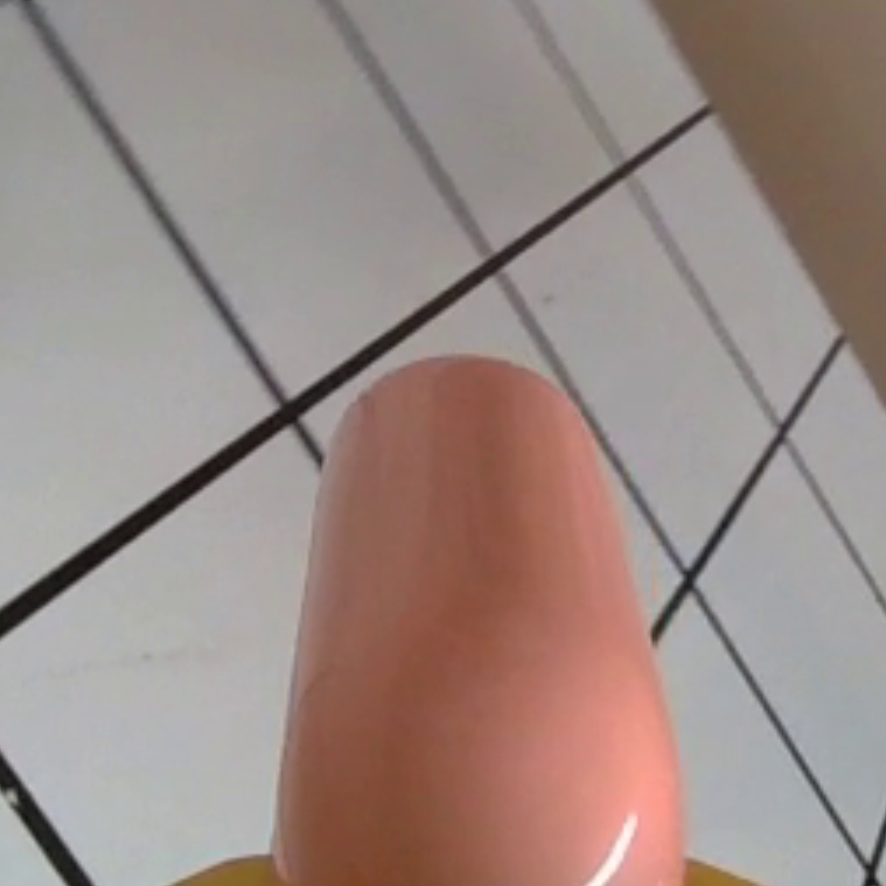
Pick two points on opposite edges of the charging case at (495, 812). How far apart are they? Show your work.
Real size ~ 2.2 cm
Edge pixels: (278, 812), (684, 812)
Apparent size = 684 - 278 = 406 px
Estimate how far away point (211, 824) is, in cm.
23.2
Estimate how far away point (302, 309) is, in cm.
30.0
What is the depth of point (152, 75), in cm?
29.3
